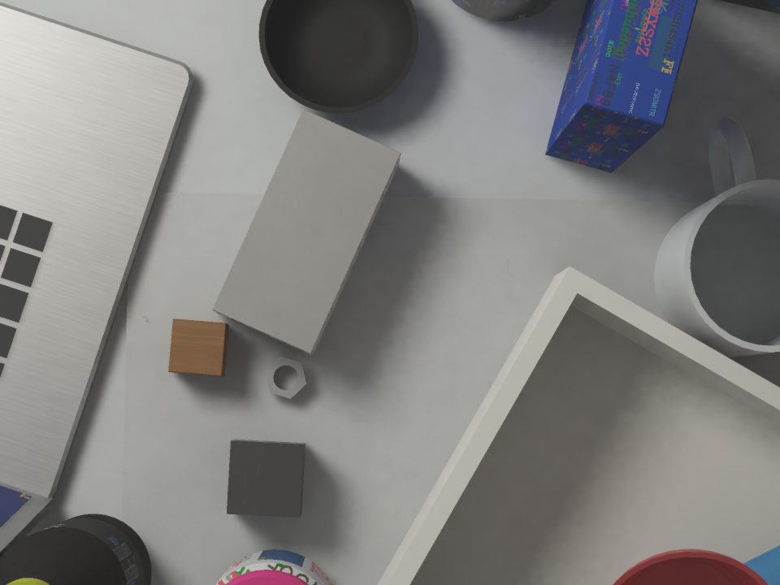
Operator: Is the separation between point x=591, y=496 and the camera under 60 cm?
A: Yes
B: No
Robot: B
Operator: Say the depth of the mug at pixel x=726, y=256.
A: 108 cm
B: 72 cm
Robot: A
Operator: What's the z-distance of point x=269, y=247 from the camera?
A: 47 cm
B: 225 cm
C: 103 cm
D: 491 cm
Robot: C
